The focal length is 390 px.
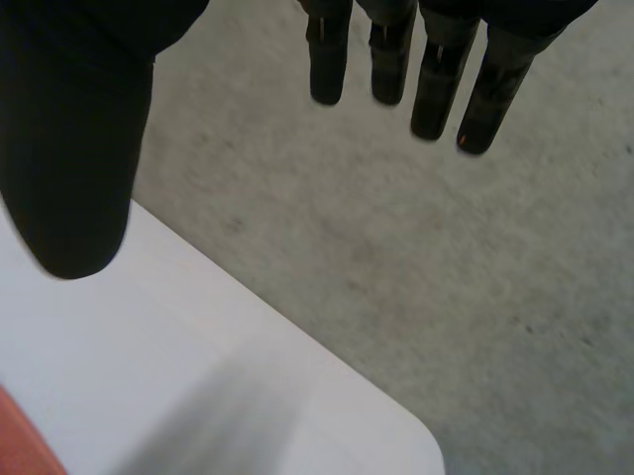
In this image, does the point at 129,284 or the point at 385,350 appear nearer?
the point at 129,284

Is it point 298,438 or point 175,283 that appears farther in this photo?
point 175,283

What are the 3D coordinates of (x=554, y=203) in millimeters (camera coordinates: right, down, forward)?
(314, -40, 505)

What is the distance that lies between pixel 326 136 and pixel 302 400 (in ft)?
1.147

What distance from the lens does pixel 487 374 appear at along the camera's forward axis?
1.829ft

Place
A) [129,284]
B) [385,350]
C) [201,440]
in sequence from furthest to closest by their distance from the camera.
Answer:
[385,350], [129,284], [201,440]

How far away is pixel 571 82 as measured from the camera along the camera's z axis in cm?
48.2

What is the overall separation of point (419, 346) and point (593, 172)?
0.326m

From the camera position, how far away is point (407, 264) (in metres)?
0.559

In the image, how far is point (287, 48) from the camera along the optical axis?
1.797 feet

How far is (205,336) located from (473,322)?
0.365m

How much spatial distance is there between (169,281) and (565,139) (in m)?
0.535

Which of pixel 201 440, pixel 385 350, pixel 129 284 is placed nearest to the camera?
pixel 201 440

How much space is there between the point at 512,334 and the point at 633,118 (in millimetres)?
313

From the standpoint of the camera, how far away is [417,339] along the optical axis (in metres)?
0.573

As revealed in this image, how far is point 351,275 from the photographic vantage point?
1.902 feet

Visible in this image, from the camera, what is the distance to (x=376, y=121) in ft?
1.765

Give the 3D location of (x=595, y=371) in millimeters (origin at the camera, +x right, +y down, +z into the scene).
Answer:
(383, 187, 525)

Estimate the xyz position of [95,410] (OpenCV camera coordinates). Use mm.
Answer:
(-165, 133, 292)

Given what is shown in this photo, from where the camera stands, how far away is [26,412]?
263mm

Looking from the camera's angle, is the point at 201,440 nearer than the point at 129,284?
Yes

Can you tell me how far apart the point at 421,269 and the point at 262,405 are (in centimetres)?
28.7

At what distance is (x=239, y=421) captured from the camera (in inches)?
14.43
